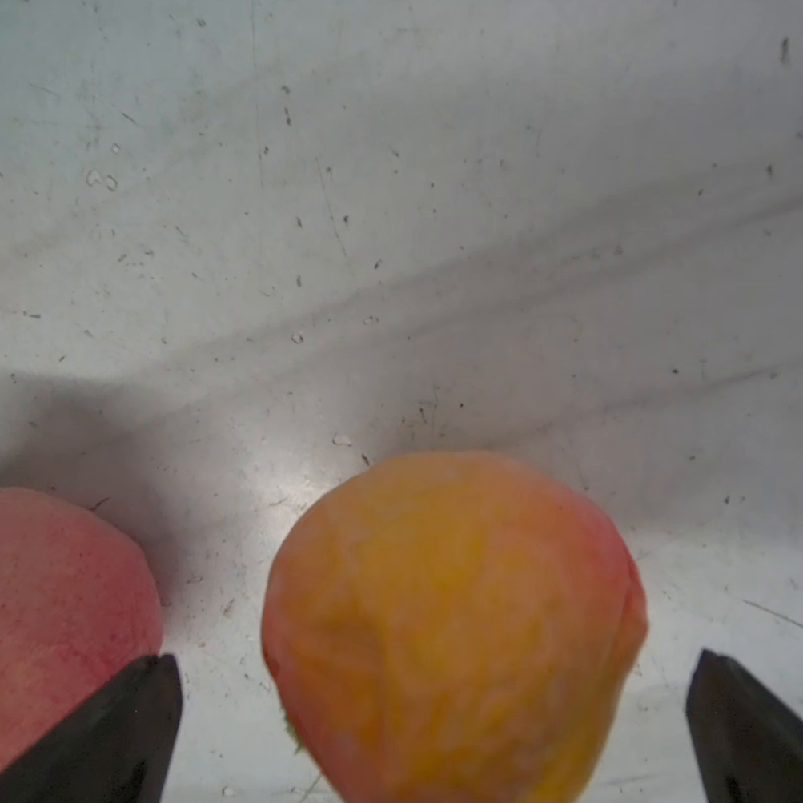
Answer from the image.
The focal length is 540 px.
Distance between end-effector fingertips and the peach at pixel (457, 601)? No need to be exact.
Approximately 1 in.
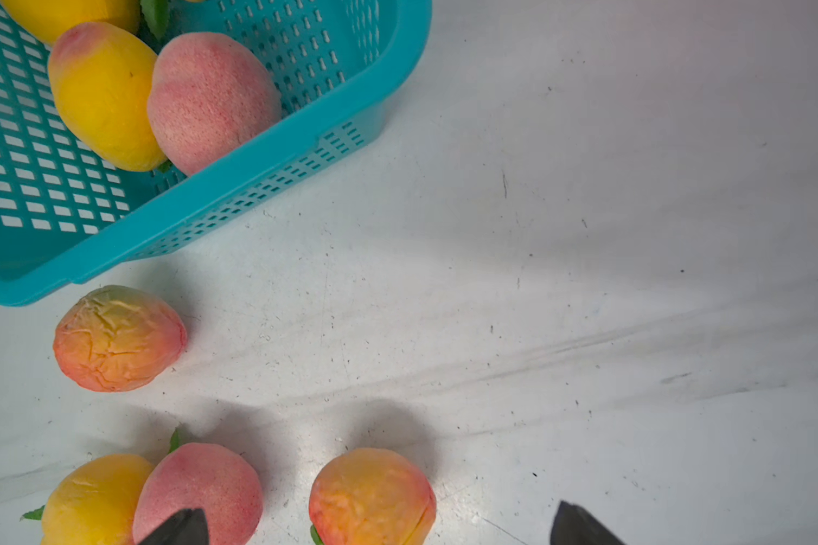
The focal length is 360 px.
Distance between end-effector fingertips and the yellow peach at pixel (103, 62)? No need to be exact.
Approximately 11 in.
